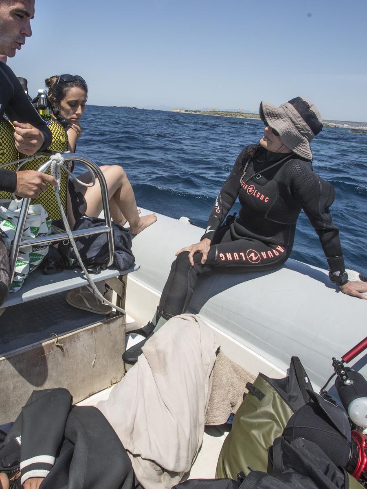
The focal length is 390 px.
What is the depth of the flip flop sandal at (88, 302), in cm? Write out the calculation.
Edges: (65, 295), (111, 309)
Physical span: about 29.0 cm
Span in the image = sqrt((111 - 65)^2 + (309 - 295)^2) = 48 px
Distance = focal length * physical span / span in the image = 390 * 29.0 / 48 = 235.6 cm
